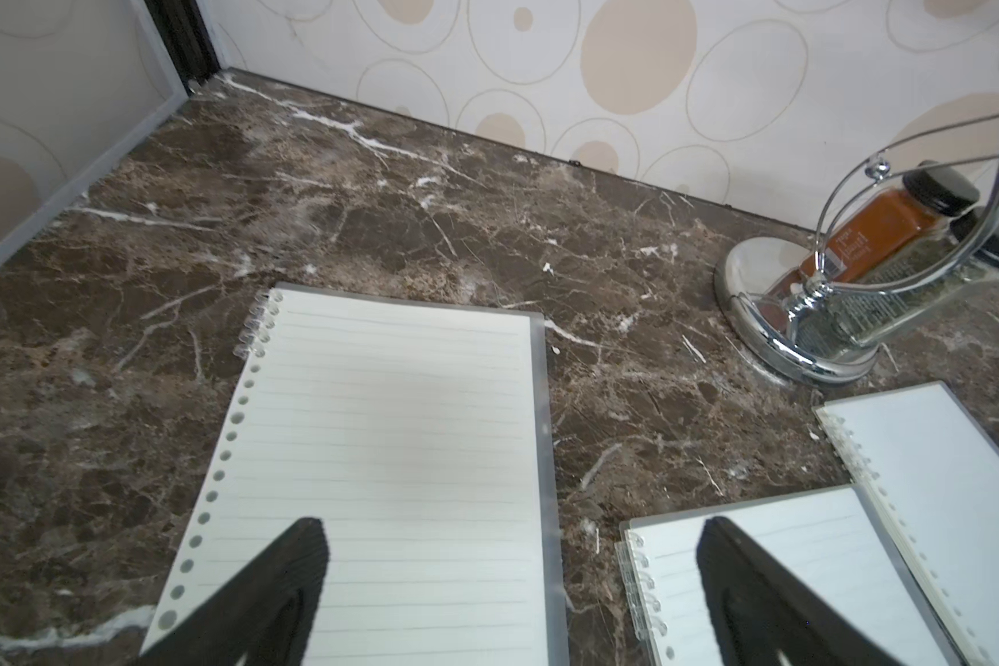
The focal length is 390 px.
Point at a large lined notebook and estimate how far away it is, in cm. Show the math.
Position in the image: (385, 432)
Opposite edges: (209, 466), (555, 497)
Apparent size = √((555 − 209)² + (497 − 466)²) = 347 px
Actual size ≈ 18.9 cm
Distance from the camera = focal length × actual size / apparent size = 390 × 18.9 / 347 = 21.2 cm
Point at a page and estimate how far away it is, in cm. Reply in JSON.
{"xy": [813, 530], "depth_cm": 25.0}
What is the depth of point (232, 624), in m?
0.07
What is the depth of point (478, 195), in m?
0.36
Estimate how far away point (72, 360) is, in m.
0.22
